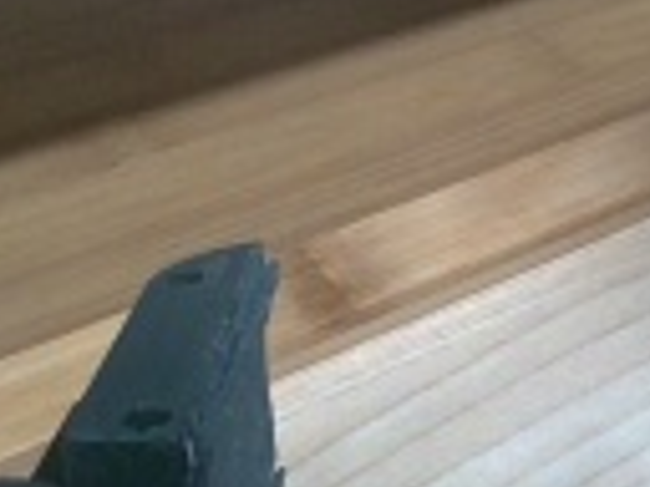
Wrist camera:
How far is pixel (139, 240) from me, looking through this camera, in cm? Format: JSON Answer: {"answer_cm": 22}
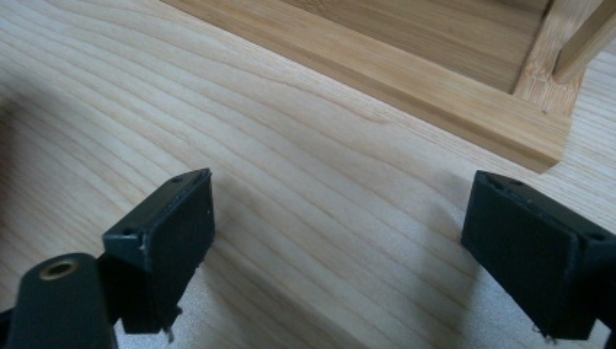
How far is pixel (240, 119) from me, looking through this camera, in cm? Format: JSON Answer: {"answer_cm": 12}
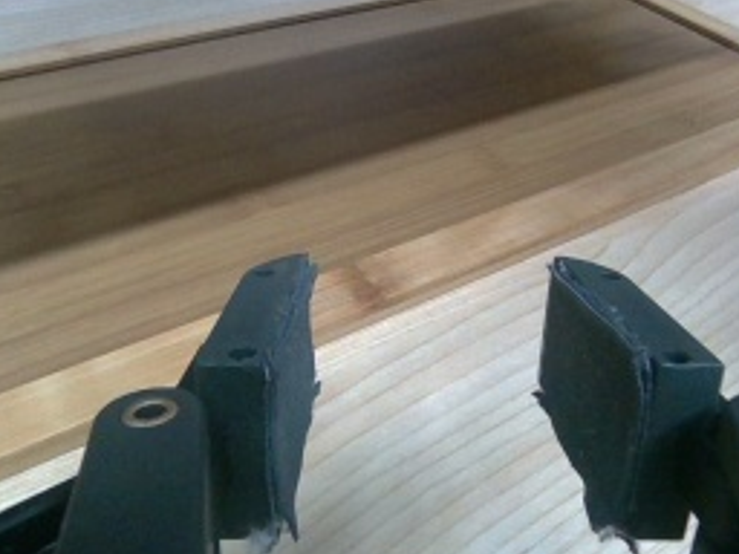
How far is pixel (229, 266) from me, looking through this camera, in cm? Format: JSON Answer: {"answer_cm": 22}
